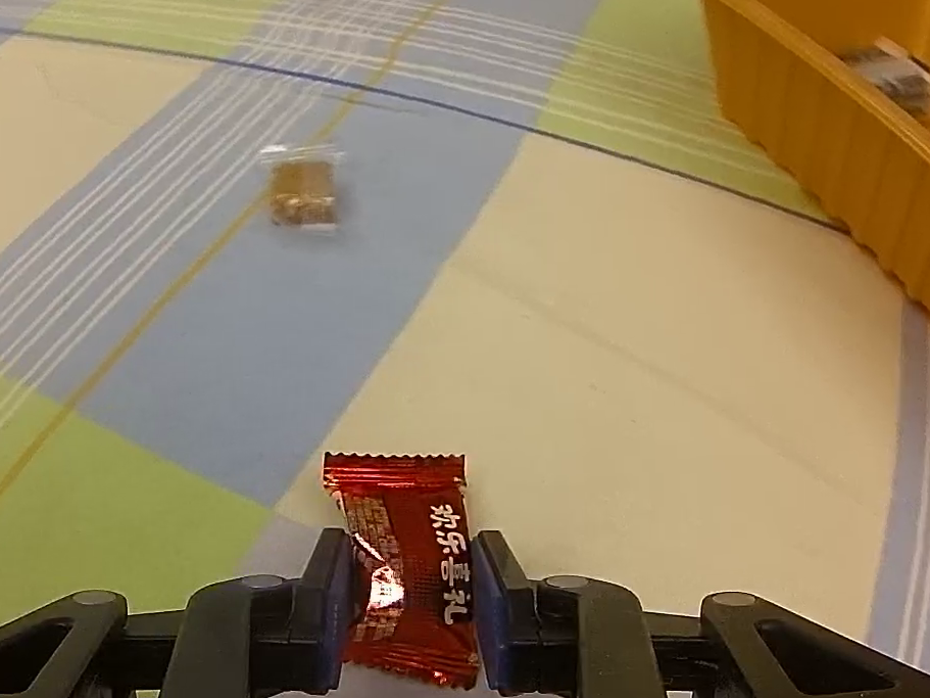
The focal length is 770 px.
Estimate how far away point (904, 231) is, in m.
0.203
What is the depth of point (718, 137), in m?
0.273
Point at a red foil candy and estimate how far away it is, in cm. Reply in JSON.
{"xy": [403, 505], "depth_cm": 14.9}
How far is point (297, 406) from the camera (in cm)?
20.3
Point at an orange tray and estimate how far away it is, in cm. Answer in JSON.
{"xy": [789, 2], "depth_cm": 27.0}
